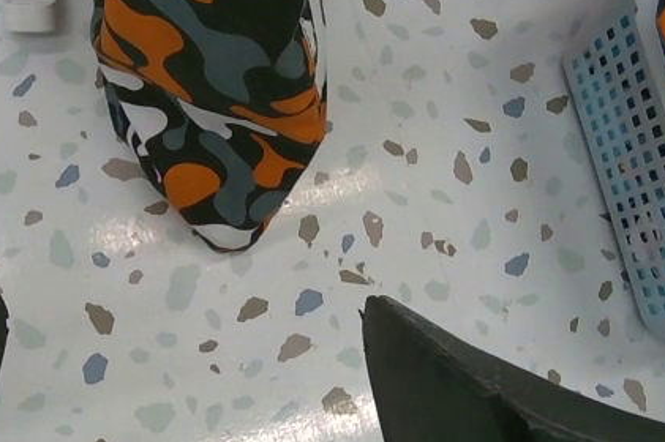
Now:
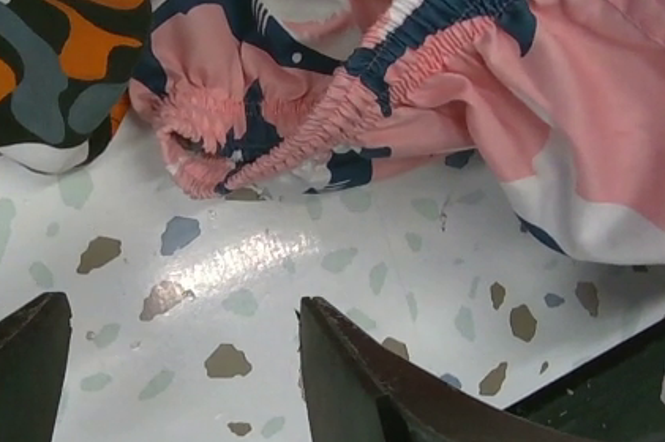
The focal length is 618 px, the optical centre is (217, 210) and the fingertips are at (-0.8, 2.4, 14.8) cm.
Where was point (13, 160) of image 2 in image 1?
[204, 238]
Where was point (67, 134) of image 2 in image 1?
[245, 220]
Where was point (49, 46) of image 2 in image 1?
[247, 165]
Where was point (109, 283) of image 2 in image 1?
[258, 330]
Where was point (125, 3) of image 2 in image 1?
[305, 139]
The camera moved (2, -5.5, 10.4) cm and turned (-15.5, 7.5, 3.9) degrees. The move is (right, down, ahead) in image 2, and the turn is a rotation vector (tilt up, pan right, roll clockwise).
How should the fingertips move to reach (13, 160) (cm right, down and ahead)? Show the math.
Match in image 1: (204, 238)
Lens distortion: small
Corrected for the turn = (204, 238) rotated by (15.5, -7.5, -3.9) degrees = (117, 71)
Parallax in x = 117 - 13 = 104 px
Pixels from centre = 117 - 217 = -100 px
Depth = (focal length * move right - pixels from centre * move ahead) / parallax = (618 * 2 - (-100) * 10.4) / 104 = (1236 - (-1040)) / 104 = 2276 / 104 = 21.9 cm
Right of the camera = (x - centre x) * depth / focal length = (13 - 217) * 21.9 / 618 = -7.2 cm
Down from the camera = (y - centre y) * depth / focal length = (160 - 210) * 21.9 / 618 = -1.8 cm
From the fingertips = (right, down, depth) - fingertips = (-7.2, -1.8, 21.9) - (-0.8, 2.4, 14.8) = (-6.4, -4.2, 7.1) cm
Would closing now pinch that exact spot? no
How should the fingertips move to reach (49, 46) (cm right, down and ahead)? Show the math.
Match in image 1: (247, 165)
Lens distortion: small
Corrected for the turn = (247, 165) rotated by (15.5, -7.5, -3.9) degrees = (156, -11)
Parallax in x = 156 - 49 = 107 px
Pixels from centre = 156 - 217 = -61 px
Depth = (focal length * move right - pixels from centre * move ahead) / parallax = (618 * 2 - (-61) * 10.4) / 107 = (1236 - (-634.4)) / 107 = 1870.4 / 107 = 17.5 cm
Right of the camera = (x - centre x) * depth / focal length = (49 - 217) * 17.5 / 618 = -4.8 cm
Down from the camera = (y - centre y) * depth / focal length = (46 - 210) * 17.5 / 618 = -4.6 cm
From the fingertips = (right, down, depth) - fingertips = (-4.8, -4.6, 17.5) - (-0.8, 2.4, 14.8) = (-4.0, -7.0, 2.7) cm
Would closing now pinch that exact spot? no
